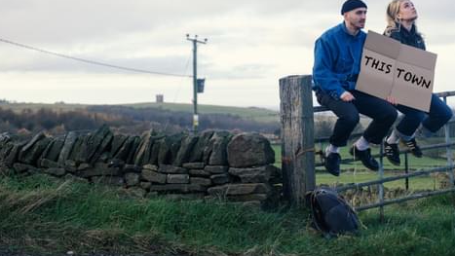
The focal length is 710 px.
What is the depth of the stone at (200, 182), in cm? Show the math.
Opposite edges: (189, 180), (211, 183)
Actual span ≈ 24.1 cm
Apparent span = sqrt((211 - 189)^2 + (183 - 180)^2) = 22 px
Depth = focal length * actual span / apparent span = 710 * 24.1 / 22 = 777.8 cm
